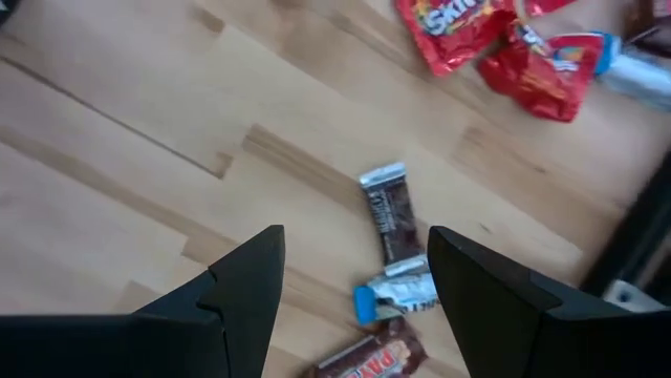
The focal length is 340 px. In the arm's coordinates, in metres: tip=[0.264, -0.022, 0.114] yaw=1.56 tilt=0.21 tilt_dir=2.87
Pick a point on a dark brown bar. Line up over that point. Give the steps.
Dark brown bar: at (391, 218)
Where the gripper would land: (339, 185)
Error right in the image ≈ 0.035 m
Error up in the image ≈ -0.022 m
Image right, in the arm's axes = (cos(yaw), sin(yaw)) = (cos(1.56), sin(1.56)) = (0.011, 1.000)
Image up, in the arm's axes = (-sin(yaw), cos(yaw)) = (-1.000, 0.011)
Move = error right × image right + error up × image up = 0.035 × (0.011, 1.000) + (-0.022) × (-1.000, 0.011) = (0.022, 0.035) m
Goal = tip + move = (0.264, -0.022) + (0.022, 0.035) = (0.286, 0.013) m
Length of the move = √(0.022² + 0.035²) = 0.041 m
Lined up already (within 0.02 m)? 0.041 ≥ 0.02, so no
